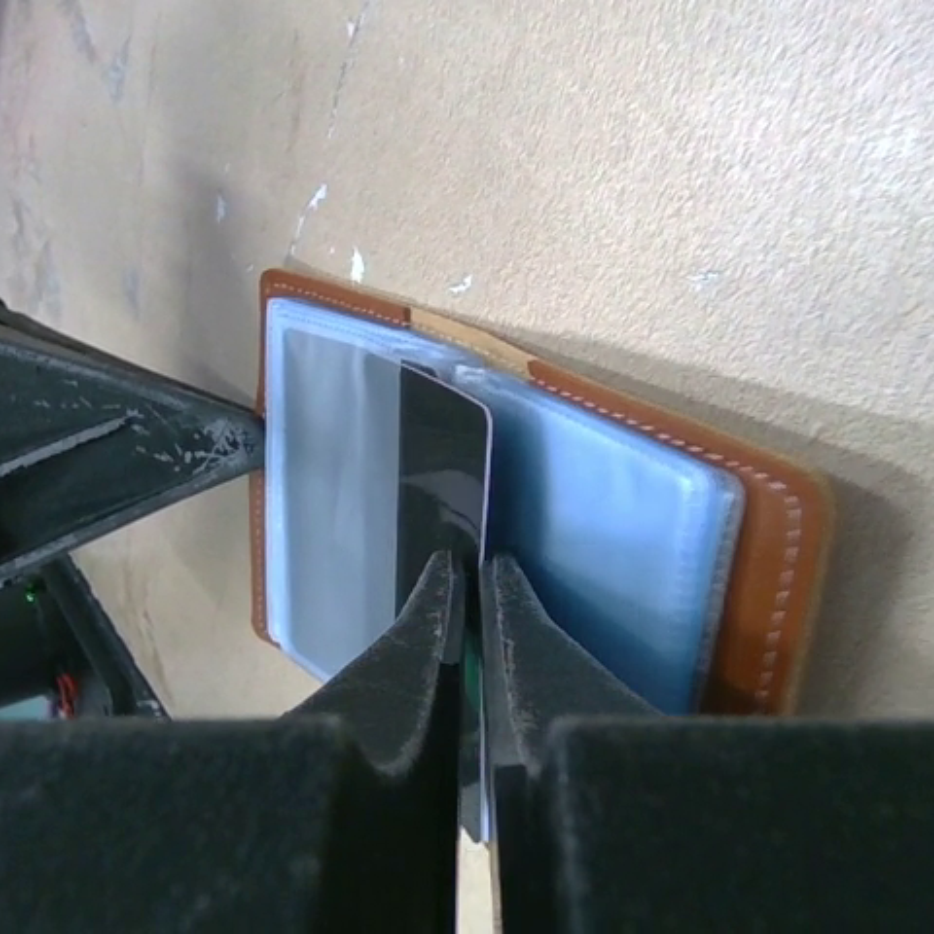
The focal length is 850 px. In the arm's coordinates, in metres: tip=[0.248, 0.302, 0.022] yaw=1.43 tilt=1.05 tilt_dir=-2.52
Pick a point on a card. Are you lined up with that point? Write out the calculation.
Card: at (444, 458)
Where the gripper would land if lowered vertically: (533, 551)
Error right in the image ≈ -0.009 m
Error up in the image ≈ 0.018 m
Image right, in the arm's axes = (cos(yaw), sin(yaw)) = (cos(1.43), sin(1.43)) = (0.140, 0.990)
Image up, in the arm's axes = (-sin(yaw), cos(yaw)) = (-0.990, 0.140)
Move = error right · image right + error up · image up = -0.009 · (0.140, 0.990) + 0.018 · (-0.990, 0.140) = (-0.019, -0.006) m
New position = tip + move = (0.248, 0.302) + (-0.019, -0.006) = (0.229, 0.296) m
Distance to move = √((-0.019)² + (-0.006)²) = 0.01992 m
Lined up (within 0.02 m)? 0.01992 < 0.02, so yes
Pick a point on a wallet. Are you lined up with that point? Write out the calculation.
Wallet: at (779, 569)
Where the gripper would land if lowered vertically: (533, 551)
Error right in the image ≈ 0.056 m
Error up in the image ≈ 0.013 m (measured in the arm's xy plane; from this camera angle, the point appears below the landing spot)
Image right, in the arm's axes = (cos(yaw), sin(yaw)) = (cos(1.43), sin(1.43)) = (0.140, 0.990)
Image up, in the arm's axes = (-sin(yaw), cos(yaw)) = (-0.990, 0.140)
Move = error right · image right + error up · image up = 0.056 · (0.140, 0.990) + 0.013 · (-0.990, 0.140) = (-0.005, 0.057) m
New position = tip + move = (0.248, 0.302) + (-0.005, 0.057) = (0.243, 0.359) m
Distance to move = √((-0.005)² + 0.057²) = 0.057 m
Lined up (within 0.02 m)? 0.057 ≥ 0.02, so no
